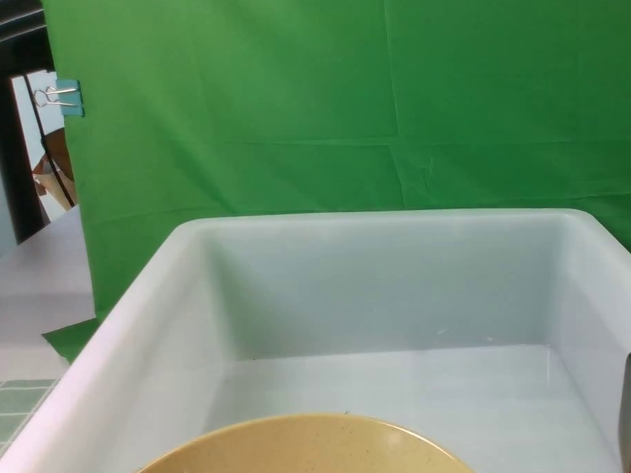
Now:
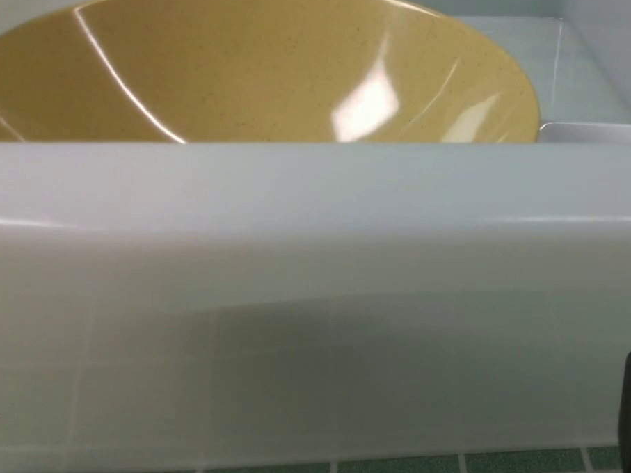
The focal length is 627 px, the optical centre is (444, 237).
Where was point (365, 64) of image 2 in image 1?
out of view
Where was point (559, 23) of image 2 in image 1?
[547, 349]
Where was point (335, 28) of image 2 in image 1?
[348, 451]
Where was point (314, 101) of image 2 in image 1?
out of view
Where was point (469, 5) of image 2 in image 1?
[466, 338]
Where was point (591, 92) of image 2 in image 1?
[580, 436]
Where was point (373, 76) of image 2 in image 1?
out of view
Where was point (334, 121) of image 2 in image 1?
out of view
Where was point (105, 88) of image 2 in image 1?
out of view
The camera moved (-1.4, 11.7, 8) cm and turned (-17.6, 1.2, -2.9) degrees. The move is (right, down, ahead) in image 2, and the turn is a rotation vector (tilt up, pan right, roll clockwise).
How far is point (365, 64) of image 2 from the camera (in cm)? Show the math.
In image 1: out of view, so can't triangulate
Depth by eye ≈ 34.0 cm
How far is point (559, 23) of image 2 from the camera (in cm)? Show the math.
In image 1: (547, 349)
Lens distortion: small
Corrected for the turn = (547, 349) rotated by (17.6, -1.2, 2.9) degrees = (532, 159)
Disparity in y = 159 − 23 = 136 px
Pixels from centre = 159 − 237 = -78 px
Depth = (focal length × move down − pixels from centre × move ahead) / disparity = (627 × 11.7 − (-78) × 8) / 136 = (7335.9 − (-624)) / 136 = 7959.9 / 136 = 58.5 cm
